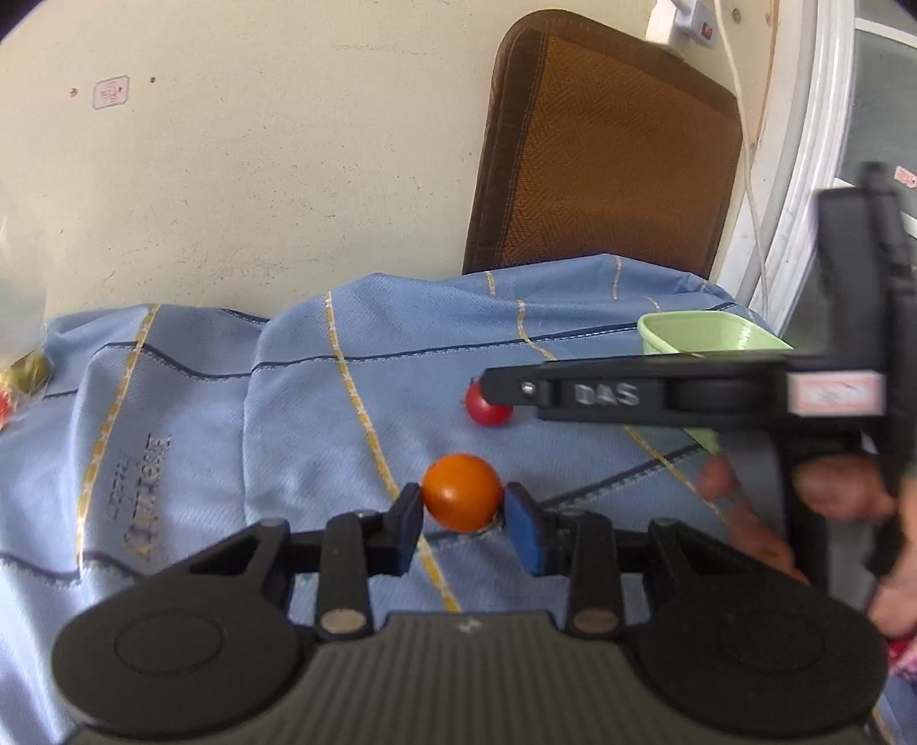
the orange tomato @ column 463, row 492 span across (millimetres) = 28
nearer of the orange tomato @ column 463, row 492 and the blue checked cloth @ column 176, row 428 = orange tomato
